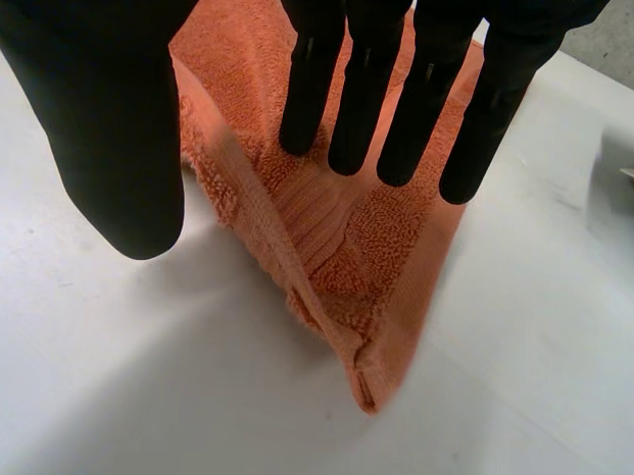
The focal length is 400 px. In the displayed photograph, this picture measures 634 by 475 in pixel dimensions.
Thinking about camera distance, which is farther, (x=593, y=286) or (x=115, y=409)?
(x=593, y=286)

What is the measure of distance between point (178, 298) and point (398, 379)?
0.252ft

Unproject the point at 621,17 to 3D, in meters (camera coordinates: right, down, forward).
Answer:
(0.358, -0.259, 0.473)

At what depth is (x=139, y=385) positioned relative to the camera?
0.11 metres

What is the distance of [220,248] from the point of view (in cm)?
14.1

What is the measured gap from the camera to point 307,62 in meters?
0.14

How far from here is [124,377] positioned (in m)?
0.11

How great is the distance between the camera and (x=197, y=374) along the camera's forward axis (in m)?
0.12

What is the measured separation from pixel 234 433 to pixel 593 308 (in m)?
0.17

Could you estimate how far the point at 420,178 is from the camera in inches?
7.76

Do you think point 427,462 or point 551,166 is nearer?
point 427,462

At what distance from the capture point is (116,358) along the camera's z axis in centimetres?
11.5

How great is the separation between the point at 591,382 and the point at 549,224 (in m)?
0.09

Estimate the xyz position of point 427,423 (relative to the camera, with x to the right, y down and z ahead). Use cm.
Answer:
(3.6, 6.0, 12.9)

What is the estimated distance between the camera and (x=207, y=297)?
13.1 centimetres

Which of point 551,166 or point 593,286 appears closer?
point 593,286

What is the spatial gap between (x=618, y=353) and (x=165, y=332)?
7.21 inches

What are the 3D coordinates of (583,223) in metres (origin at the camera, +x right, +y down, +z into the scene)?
(0.152, -0.008, 0.230)

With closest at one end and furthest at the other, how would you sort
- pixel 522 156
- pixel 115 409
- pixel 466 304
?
1. pixel 115 409
2. pixel 466 304
3. pixel 522 156

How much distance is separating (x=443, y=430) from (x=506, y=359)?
42mm

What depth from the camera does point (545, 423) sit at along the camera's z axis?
142mm

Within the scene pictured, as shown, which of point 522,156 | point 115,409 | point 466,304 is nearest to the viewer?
point 115,409
